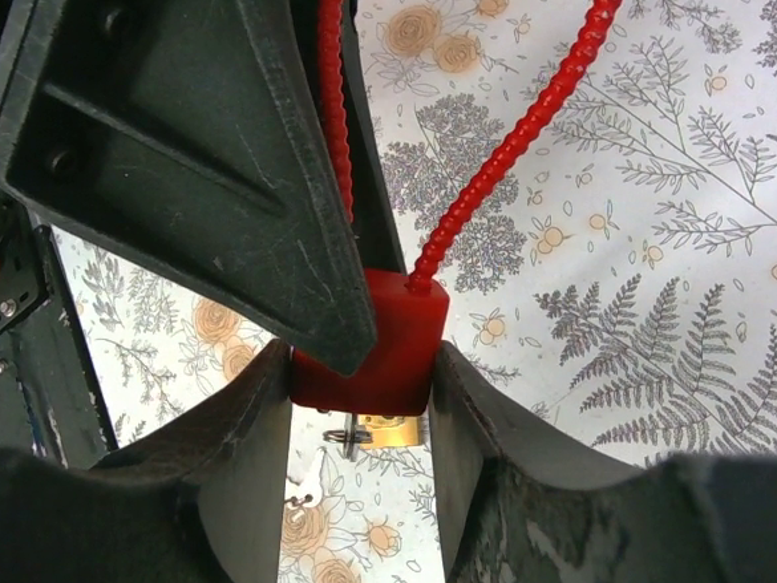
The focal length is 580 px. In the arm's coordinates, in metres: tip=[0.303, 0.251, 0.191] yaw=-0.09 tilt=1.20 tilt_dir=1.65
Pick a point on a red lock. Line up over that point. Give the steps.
Red lock: pixel (385, 389)
Spot straight below the gripper: (362, 353)
Offset right in the picture ≈ 0.011 m
Offset up in the picture ≈ -0.011 m
Picture right, in the arm's axes = (cos(yaw), sin(yaw)) = (cos(-0.09), sin(-0.09)) = (0.996, -0.090)
Picture up, in the arm's axes = (-sin(yaw), cos(yaw)) = (0.090, 0.996)
Move = offset right × picture right + offset up × picture up = 0.011 × (0.996, -0.090) + (-0.011) × (0.090, 0.996) = (0.010, -0.012) m
Goal = tip + move = (0.303, 0.251) + (0.010, -0.012) = (0.313, 0.239) m
Distance to move = √(0.010² + (-0.012)²) = 0.016 m
Lined up already (within 0.02 m)? 0.016 < 0.02, so yes
